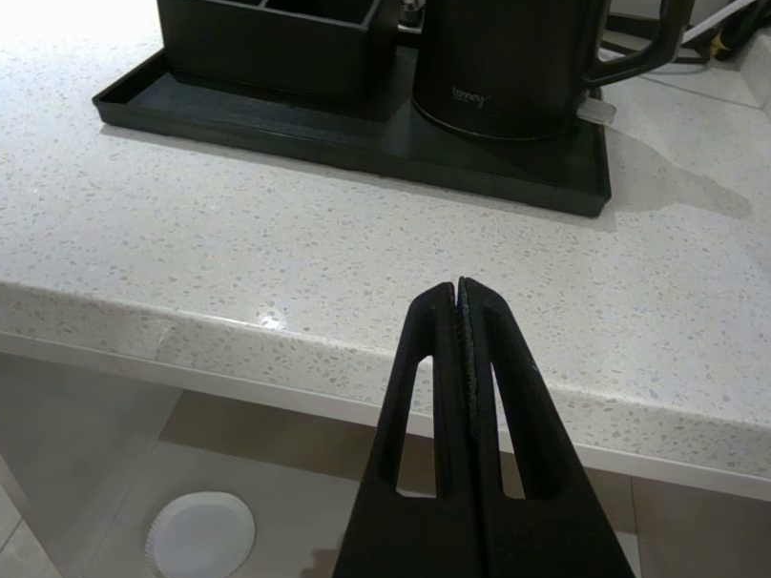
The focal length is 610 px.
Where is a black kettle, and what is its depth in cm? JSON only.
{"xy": [512, 65], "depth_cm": 41.7}
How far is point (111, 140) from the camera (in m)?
0.397
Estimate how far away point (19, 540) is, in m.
1.088
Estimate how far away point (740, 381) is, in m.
0.310
